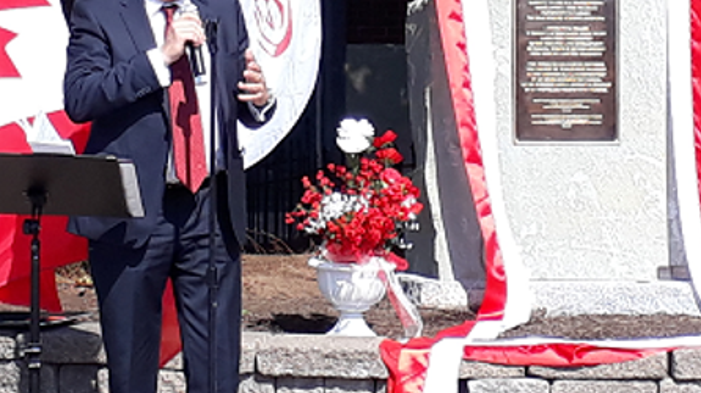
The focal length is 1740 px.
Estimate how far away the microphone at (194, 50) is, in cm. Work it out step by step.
Edges: (182, 2), (203, 77)
True span across the line of sight ≈ 22.0 cm
Apparent span = √((203 − 182)² + (77 − 2)²) = 78 px
Depth = focal length × true span ÷ apparent span = 1740 × 22.0 ÷ 78 = 490.8 cm
